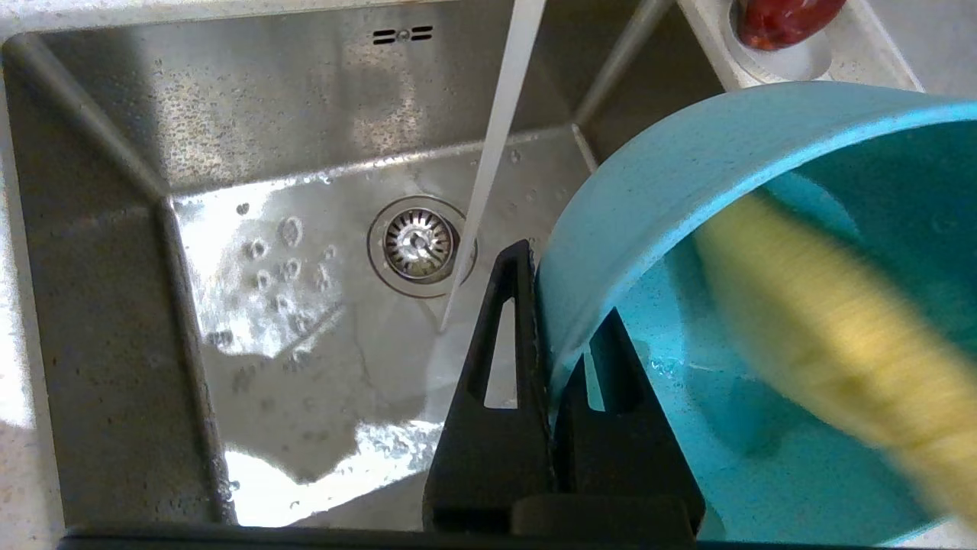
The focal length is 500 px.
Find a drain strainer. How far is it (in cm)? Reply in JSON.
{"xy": [412, 243], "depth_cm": 52.4}
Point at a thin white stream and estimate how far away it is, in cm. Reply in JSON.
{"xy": [520, 27], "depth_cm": 19.9}
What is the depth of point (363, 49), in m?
0.394
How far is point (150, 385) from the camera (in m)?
0.353
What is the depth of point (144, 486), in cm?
30.4
